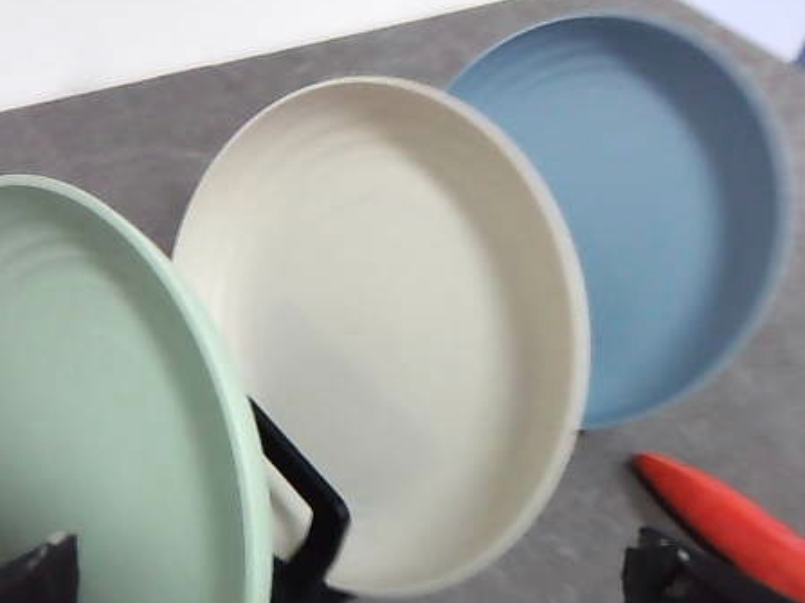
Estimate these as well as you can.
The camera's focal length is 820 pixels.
To center the blue plate near (x=654, y=144) on the tool axis, the gripper moves fourteen centimetres right and five centimetres up.
Horizontally, the green plate near (x=53, y=387) is offset from the gripper to the left.
The remaining forward travel before the fingers are even with the green plate near (x=53, y=387) is fourteen centimetres.
Along the tool axis, the blue plate near (x=654, y=144) sits beyond the tool tip by thirty centimetres.
